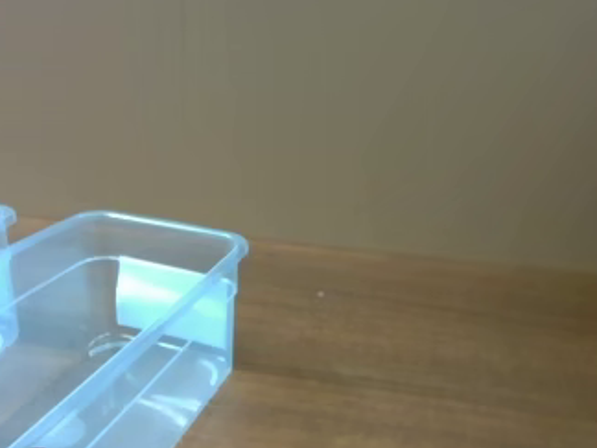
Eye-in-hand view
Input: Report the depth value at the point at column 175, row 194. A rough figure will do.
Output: The point at column 175, row 194 sits 65 centimeters from the camera.
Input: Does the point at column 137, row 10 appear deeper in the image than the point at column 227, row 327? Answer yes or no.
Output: Yes
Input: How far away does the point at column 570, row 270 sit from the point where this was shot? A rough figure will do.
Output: The distance between the lens and the point at column 570, row 270 is 61 centimeters.
